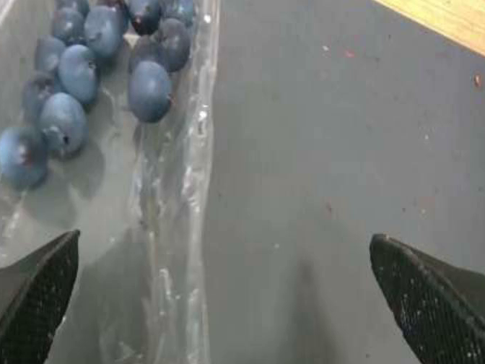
I need the width of the blueberries. [millimetres] About 19 mm, judging by the image.
Quick one: depth of the blueberries in millimetres? It's about 167 mm away.
